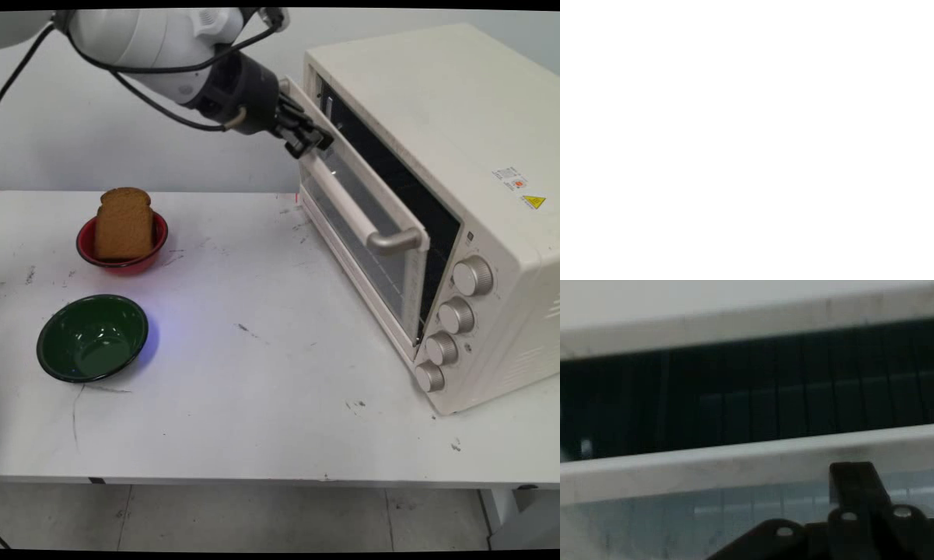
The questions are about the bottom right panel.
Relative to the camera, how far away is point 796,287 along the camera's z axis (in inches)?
7.84

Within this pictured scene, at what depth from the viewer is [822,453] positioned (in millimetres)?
212

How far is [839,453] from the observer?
212mm

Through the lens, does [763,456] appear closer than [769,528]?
No

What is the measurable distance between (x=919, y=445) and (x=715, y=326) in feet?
0.269

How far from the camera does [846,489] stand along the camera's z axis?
167mm

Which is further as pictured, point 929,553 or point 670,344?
point 670,344

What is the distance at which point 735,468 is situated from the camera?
0.221m

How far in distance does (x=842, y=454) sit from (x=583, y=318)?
0.102m

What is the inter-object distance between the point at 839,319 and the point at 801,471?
57mm

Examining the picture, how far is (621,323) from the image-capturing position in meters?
0.207

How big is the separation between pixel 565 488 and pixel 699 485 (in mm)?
51

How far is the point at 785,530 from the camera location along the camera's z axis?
0.141 metres

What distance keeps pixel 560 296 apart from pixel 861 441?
4.69 inches

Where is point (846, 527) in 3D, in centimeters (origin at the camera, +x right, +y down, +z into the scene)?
(2.3, 2.5, 13.9)

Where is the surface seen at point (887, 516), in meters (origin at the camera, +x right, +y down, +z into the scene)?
(0.034, 0.024, 0.145)

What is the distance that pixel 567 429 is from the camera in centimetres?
37.0

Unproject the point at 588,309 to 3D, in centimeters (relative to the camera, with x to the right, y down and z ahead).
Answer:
(-5.5, -3.9, 21.3)

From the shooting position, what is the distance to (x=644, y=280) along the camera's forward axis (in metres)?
0.215
